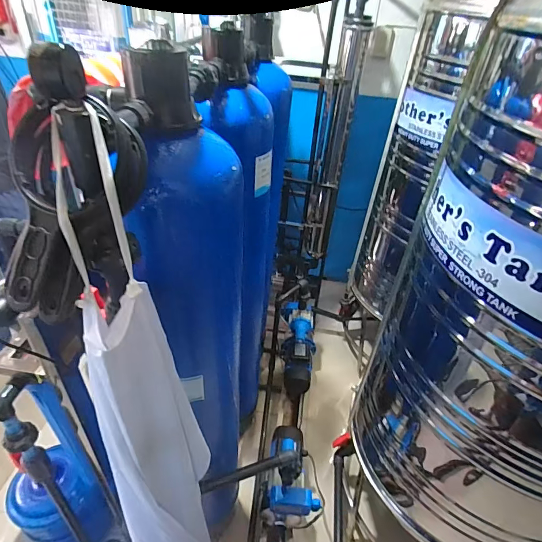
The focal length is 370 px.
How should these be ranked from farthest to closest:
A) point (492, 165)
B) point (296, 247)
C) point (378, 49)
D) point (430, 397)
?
point (296, 247) > point (378, 49) > point (430, 397) > point (492, 165)

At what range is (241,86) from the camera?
33.42 inches

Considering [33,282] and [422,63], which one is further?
[422,63]

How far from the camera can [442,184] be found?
803 millimetres

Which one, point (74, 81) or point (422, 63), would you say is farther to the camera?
point (422, 63)

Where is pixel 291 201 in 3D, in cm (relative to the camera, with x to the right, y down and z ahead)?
(11.3, -38.5, 208.1)

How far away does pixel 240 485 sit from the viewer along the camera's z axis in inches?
58.71

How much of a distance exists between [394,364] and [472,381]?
0.204 metres

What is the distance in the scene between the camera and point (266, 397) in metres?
1.838

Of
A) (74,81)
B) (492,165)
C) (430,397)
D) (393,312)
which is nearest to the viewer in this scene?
(74,81)

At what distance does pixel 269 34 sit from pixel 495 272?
0.938 meters

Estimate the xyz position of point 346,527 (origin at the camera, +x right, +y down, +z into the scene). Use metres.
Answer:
(0.307, 1.045, 1.486)

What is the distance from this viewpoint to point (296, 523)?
1.334 metres

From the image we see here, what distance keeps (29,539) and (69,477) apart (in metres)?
0.318

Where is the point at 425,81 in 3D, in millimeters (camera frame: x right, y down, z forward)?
(579, -710, 1398)

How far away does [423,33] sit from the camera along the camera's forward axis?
4.365 feet

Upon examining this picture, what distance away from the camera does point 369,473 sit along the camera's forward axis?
1.248 metres

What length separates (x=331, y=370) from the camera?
2207mm

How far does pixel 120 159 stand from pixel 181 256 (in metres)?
0.280

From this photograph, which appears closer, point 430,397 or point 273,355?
point 430,397

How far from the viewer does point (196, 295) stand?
72.3 cm

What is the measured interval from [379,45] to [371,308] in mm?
1312

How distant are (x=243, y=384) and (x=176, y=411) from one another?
3.019 feet
